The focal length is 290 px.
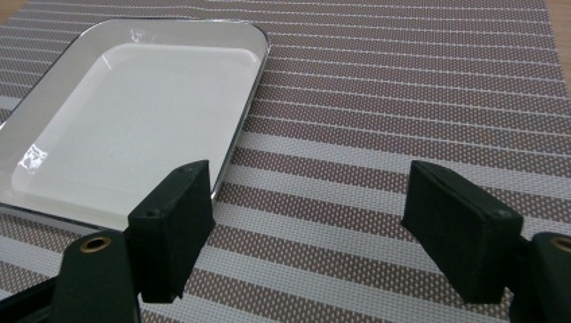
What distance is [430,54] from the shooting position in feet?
0.59

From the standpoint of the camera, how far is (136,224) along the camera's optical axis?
6.4 centimetres

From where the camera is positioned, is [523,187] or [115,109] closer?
[523,187]

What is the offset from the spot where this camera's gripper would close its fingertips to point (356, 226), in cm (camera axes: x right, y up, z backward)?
(2.4, -2.2, -2.3)

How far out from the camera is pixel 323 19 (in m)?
0.21

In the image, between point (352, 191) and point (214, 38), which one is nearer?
point (352, 191)

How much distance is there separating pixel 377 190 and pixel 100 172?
0.514 feet

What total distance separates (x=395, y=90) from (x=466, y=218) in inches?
4.50

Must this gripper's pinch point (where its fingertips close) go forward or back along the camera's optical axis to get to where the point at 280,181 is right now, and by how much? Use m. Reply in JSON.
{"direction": "forward", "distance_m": 0.040}

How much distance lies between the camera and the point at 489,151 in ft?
0.47

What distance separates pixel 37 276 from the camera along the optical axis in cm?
14.3

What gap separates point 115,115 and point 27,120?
0.06 metres

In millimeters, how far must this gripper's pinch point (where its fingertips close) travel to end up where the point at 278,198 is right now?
38

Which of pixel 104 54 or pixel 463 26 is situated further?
pixel 104 54

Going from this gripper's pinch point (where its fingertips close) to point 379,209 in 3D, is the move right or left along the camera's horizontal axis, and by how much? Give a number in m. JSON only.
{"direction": "right", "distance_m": 0.036}

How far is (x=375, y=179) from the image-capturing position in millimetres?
145

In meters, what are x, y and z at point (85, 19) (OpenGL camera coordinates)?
(-0.176, 0.127, -0.257)

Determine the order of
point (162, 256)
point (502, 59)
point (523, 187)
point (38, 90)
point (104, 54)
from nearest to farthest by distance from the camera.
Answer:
1. point (162, 256)
2. point (523, 187)
3. point (502, 59)
4. point (38, 90)
5. point (104, 54)

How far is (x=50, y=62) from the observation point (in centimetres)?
23.3

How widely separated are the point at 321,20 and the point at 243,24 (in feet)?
0.19

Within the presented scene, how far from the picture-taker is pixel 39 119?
195 mm

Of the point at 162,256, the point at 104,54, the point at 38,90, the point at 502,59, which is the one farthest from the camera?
the point at 104,54

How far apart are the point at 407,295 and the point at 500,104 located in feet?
0.38

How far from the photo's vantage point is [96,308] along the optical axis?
0.05 metres

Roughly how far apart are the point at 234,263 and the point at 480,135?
138 millimetres

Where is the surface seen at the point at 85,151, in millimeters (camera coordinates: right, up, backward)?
(-124, 7, -181)

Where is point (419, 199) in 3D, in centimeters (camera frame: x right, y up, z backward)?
(4.2, -1.2, -9.1)
